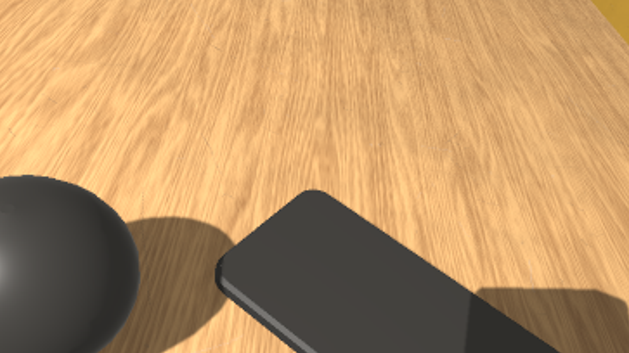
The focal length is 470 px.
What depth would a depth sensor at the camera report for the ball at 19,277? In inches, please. It's 4.1 in away.
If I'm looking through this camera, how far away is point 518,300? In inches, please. Close to 8.0 in.
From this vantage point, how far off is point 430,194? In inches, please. Roughly 9.5 in from the viewpoint.
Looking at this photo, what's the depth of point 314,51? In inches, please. I'd estimate 12.7 in.
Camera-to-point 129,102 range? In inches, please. It's about 9.4 in away.
